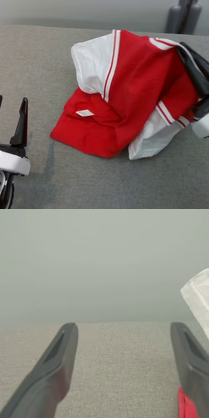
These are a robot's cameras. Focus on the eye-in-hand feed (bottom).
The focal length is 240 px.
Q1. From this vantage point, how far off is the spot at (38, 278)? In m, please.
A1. The depth is 0.718 m.

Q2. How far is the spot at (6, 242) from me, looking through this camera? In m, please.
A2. 0.671 m from the camera.

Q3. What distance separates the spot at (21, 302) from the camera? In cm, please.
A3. The depth is 75.9 cm.

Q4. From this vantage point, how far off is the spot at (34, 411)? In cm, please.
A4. It's roughly 6.5 cm from the lens.

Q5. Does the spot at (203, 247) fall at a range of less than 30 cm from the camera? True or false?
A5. false

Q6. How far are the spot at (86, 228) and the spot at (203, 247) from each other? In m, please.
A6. It comes to 0.328 m.

